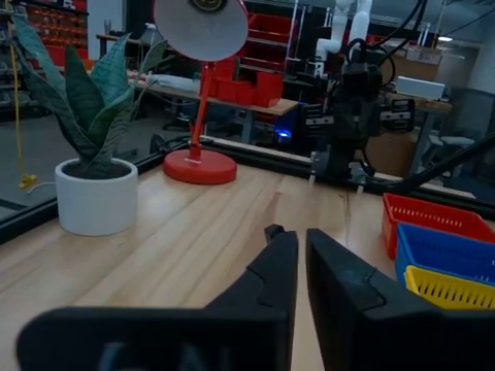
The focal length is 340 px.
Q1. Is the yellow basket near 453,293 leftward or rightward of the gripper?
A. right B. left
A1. A

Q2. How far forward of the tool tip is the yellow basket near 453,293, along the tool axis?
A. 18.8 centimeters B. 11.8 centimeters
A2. A

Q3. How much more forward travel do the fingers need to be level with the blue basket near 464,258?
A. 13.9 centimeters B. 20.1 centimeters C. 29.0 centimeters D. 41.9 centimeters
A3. C

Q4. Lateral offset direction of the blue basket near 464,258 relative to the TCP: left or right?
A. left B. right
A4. B

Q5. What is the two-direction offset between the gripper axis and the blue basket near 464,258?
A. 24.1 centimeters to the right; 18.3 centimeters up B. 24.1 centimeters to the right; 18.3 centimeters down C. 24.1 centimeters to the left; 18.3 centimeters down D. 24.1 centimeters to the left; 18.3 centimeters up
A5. B

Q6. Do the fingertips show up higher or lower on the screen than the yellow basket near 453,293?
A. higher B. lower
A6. A

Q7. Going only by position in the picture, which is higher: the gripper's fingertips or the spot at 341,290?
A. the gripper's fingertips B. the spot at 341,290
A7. A

